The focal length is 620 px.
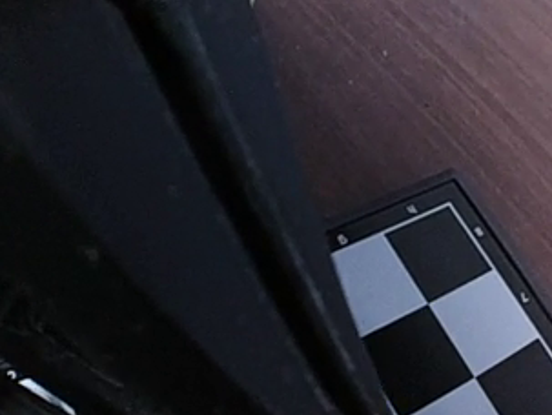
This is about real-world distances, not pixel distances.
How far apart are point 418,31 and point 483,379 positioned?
191 mm

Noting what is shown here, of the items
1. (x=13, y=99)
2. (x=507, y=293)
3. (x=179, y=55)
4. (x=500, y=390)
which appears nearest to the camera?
(x=13, y=99)

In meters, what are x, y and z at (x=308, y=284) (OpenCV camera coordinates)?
(0.004, 0.008, 0.067)

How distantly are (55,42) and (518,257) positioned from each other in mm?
217

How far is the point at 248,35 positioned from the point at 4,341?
0.04 m

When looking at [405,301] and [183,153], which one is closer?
[183,153]

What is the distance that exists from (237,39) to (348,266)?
0.16 m

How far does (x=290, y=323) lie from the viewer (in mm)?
67

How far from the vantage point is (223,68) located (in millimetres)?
64

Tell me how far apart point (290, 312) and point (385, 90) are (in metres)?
0.24

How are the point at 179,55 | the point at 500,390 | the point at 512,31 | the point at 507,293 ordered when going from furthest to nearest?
1. the point at 512,31
2. the point at 507,293
3. the point at 500,390
4. the point at 179,55

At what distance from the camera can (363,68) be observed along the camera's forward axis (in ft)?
0.97

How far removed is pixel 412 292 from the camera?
0.713 ft

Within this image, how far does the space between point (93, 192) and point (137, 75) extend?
0.043 feet

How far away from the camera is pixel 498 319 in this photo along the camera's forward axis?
8.43 inches

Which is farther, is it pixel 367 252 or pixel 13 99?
pixel 367 252

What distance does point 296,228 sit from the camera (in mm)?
67

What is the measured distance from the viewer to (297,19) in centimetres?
31.0

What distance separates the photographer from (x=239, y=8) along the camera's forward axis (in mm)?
73

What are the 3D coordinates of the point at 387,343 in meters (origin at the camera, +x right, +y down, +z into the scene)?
(0.038, 0.047, 0.206)

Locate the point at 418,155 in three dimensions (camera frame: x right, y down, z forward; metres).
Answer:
(0.063, -0.023, 0.271)

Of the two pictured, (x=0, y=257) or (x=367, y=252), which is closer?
(x=0, y=257)

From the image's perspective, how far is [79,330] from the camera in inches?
1.69
